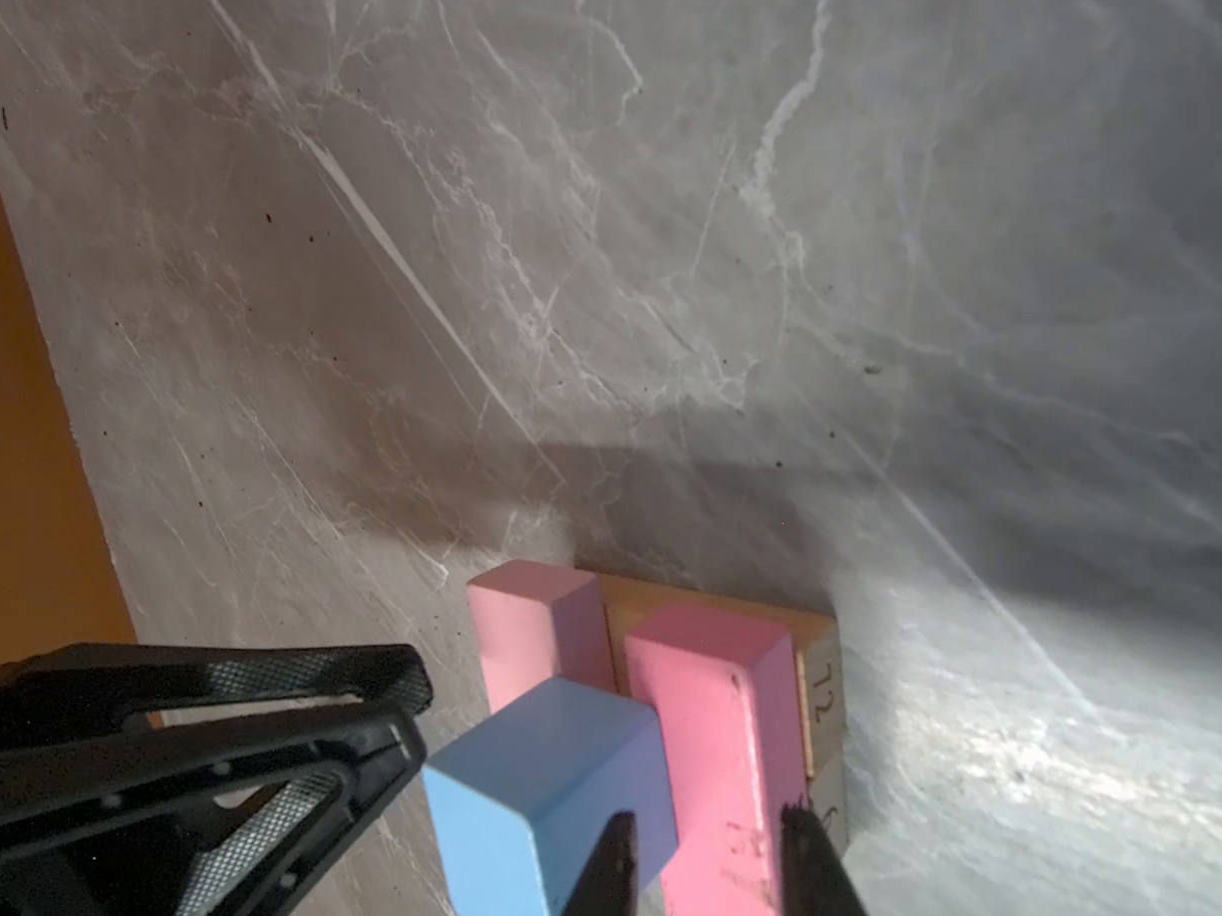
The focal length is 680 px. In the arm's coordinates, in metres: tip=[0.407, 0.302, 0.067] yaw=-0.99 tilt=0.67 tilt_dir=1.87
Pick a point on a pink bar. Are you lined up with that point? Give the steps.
Pink bar: pixel (709, 665)
Where the gripper would land if it went straight down: (808, 731)
Gap right in the image ≈ -0.013 m
Gap up in the image ≈ 0.012 m
Image right, in the arm's axes = (cos(yaw), sin(yaw)) = (cos(-0.99), sin(-0.99)) = (0.549, -0.836)
Image up, in the arm's axes = (-sin(yaw), cos(yaw)) = (0.836, 0.549)
Move = gap right × image right + gap up × image up = -0.013 × (0.549, -0.836) + 0.012 × (0.836, 0.549) = (0.003, 0.017) m
Target = tip + move = (0.407, 0.302) + (0.003, 0.017) = (0.410, 0.319) m
Distance to move = √(0.003² + 0.017²) = 0.017 m
Lined up (within 0.02 m)? 0.017 < 0.02, so yes
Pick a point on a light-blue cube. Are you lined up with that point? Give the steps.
Light-blue cube: pixel (563, 761)
Where the gripper would land if it went straight down: (808, 731)
Gap right in the image ≈ -0.030 m
Gap up in the image ≈ -0.002 m
Image right, in the arm's axes = (cos(yaw), sin(yaw)) = (cos(-0.99), sin(-0.99)) = (0.549, -0.836)
Image up, in the arm's axes = (-sin(yaw), cos(yaw)) = (0.836, 0.549)
Move = gap right × image right + gap up × image up = -0.030 × (0.549, -0.836) + (-0.002) × (0.836, 0.549) = (-0.018, 0.024) m
Target = tip + move = (0.407, 0.302) + (-0.018, 0.024) = (0.389, 0.326) m
Distance to move = √((-0.018)² + 0.024²) = 0.030 m
Lined up (within 0.02 m)? 0.030 ≥ 0.02, so no
